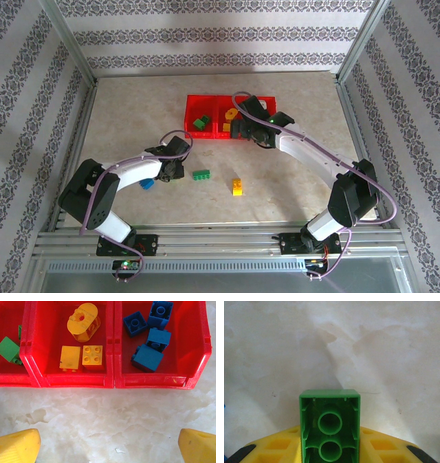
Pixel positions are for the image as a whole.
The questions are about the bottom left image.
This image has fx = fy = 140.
The image puts the point at [117, 367] at a depth of 19.4 cm.
The green brick at pixel [7, 349] appears at a camera distance of 24.7 cm.
Straight-line distance, the point at [48, 368] to the point at [173, 358]: 21.5 cm.
Comparing the point at [173, 358] with the point at [38, 327], the object at greater depth is the point at [173, 358].
In the real scene, the green brick at pixel [7, 349] and the red tray at pixel [112, 380] are separated by 19.5 cm, point to point.
Seen from the camera, of the point at [167, 419] and the point at [204, 343] the further one is the point at [167, 419].
The point at [204, 343] and the point at [17, 338] are 32.3 cm apart.
Depth comparison of the point at [17, 338] and the red tray at pixel [112, 380]: the farther is the point at [17, 338].
